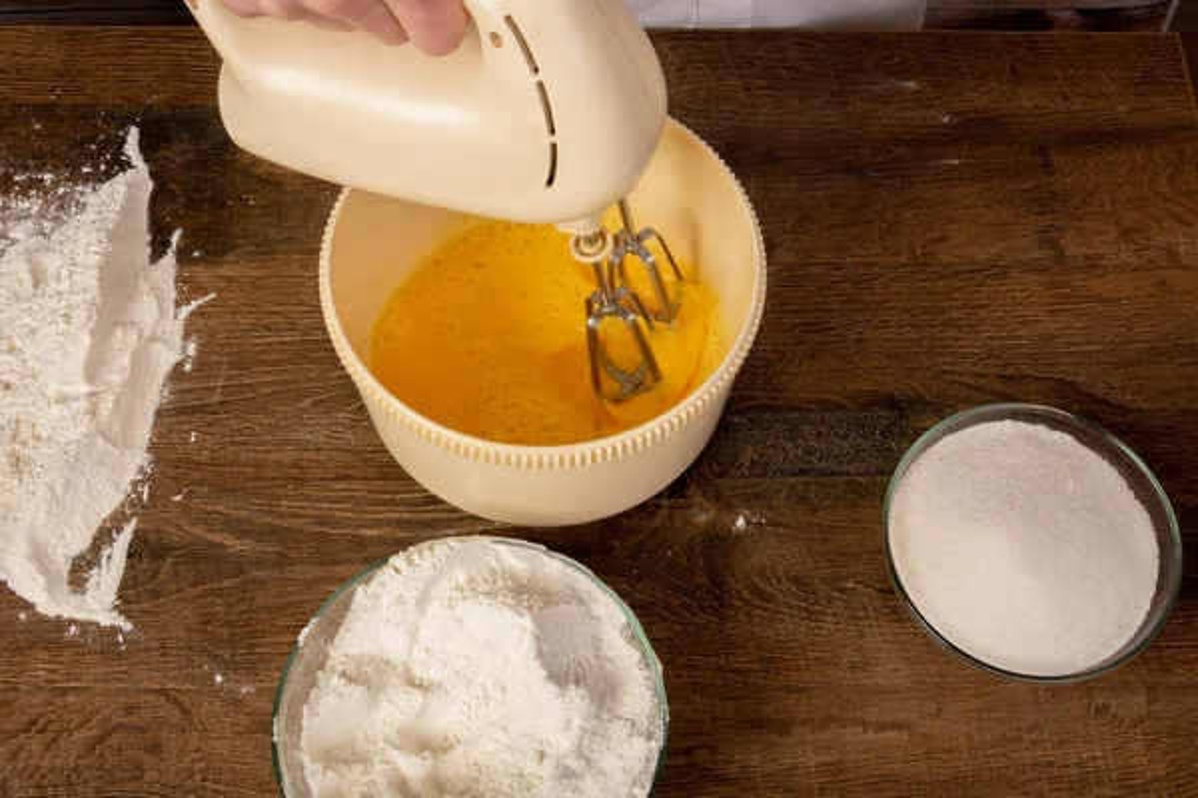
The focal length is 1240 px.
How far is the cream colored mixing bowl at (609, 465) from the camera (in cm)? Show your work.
Edges: (318, 301), (766, 301)
Physical span ≈ 27.0 cm
Apparent span = 766 - 318 = 448 px
Distance from the camera = focal length * physical span / apparent span = 1240 * 27.0 / 448 = 74.7 cm
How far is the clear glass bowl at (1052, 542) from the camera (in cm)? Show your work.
Edges: (884, 541), (1181, 541)
Physical span ≈ 18.4 cm
Apparent span = 1181 - 884 = 297 px
Distance from the camera = focal length * physical span / apparent span = 1240 * 18.4 / 297 = 76.8 cm
